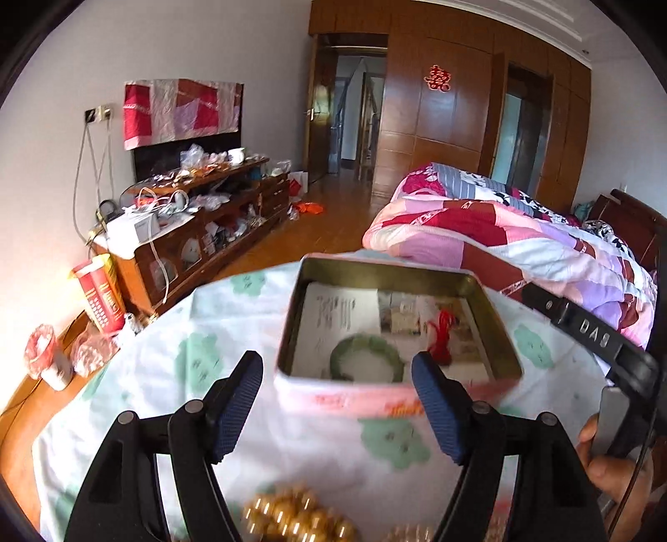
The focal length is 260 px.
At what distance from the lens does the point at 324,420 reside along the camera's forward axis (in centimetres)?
17.6

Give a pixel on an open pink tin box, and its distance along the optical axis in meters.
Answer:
(387, 402), 0.162 meters

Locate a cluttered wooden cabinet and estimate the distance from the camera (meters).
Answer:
(200, 220), 1.103 meters

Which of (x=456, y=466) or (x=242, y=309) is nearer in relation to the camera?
(x=456, y=466)

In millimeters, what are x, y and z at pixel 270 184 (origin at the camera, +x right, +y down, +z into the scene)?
(-467, -732, 1667)

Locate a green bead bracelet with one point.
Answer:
(367, 360)

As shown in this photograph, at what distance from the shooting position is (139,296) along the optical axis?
90.5 cm

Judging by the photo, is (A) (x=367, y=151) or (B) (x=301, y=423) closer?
(B) (x=301, y=423)

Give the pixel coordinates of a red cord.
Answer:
[442, 333]

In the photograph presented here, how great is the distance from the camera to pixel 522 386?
0.648ft

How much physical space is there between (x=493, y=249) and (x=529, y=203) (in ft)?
4.065

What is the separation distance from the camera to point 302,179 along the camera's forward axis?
2.657m

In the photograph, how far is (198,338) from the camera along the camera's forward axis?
21.6cm

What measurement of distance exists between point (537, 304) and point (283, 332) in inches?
7.79

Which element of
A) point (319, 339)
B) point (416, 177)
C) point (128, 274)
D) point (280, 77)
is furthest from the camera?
point (280, 77)

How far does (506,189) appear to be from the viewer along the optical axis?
1385 millimetres

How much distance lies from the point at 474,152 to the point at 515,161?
101.0cm

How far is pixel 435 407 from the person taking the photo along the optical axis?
0.081 metres

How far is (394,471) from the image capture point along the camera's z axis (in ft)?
0.471

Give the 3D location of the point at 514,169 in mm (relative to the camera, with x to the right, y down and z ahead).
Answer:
(2480, -1651, 2633)

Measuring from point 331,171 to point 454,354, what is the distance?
3999 mm
